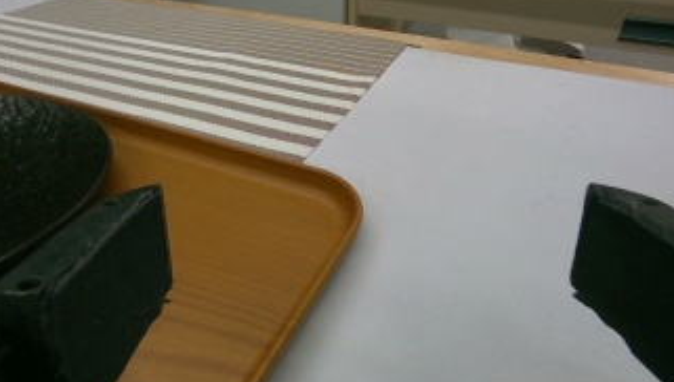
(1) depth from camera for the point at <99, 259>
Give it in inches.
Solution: 2.7in
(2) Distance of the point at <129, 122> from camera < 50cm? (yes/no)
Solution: yes
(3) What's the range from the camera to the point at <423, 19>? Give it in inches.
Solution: 56.4in
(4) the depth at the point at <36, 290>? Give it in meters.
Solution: 0.058m
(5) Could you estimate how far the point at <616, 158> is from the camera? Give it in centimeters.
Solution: 27.6cm
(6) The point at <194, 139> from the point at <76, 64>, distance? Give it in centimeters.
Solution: 19.9cm
